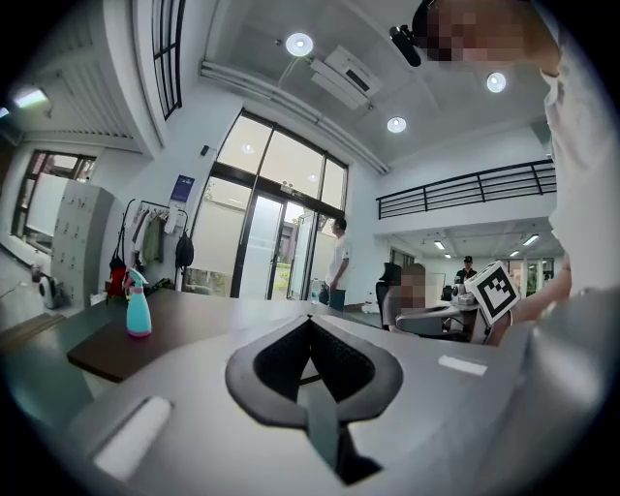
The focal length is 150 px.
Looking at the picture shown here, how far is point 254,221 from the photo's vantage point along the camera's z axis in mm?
2806

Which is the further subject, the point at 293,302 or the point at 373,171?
the point at 373,171

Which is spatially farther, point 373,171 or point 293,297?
point 373,171

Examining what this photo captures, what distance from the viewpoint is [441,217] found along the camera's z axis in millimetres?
2882

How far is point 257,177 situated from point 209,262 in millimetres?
1889

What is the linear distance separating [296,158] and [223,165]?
5.869 ft

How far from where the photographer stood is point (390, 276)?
3.978 ft

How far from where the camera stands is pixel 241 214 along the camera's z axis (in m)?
2.674

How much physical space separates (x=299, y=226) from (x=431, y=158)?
14.447 feet

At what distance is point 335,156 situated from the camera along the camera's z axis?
4077 millimetres

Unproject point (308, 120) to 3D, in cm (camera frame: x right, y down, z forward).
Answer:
(-2.3, -322.2, 309.2)

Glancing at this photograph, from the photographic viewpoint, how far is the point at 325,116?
2963 millimetres

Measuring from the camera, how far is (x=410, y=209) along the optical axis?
12.131 ft

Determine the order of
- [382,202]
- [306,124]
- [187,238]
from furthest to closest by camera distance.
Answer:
[382,202] → [306,124] → [187,238]

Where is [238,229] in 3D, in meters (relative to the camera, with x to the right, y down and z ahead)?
(-1.350, -0.319, 2.636)

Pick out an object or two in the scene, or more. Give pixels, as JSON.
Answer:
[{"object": "rack", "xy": [155, 236]}]

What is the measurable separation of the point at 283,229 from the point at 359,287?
8.837 ft

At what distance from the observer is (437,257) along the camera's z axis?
5340mm
